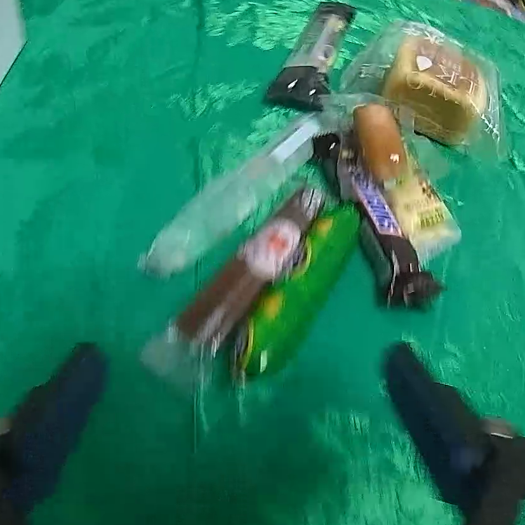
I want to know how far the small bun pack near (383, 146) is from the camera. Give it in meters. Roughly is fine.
Maybe 0.19m.
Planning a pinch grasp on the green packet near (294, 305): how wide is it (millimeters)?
Something like 21mm.
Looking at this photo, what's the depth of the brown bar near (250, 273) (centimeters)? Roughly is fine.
The camera is 16cm from the brown bar near (250, 273).
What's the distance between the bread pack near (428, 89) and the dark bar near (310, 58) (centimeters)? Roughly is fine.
Around 9cm, point to point.
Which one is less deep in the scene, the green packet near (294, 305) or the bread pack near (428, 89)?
The nearer one is the green packet.
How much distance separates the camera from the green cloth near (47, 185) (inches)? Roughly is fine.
Its depth is about 8in.
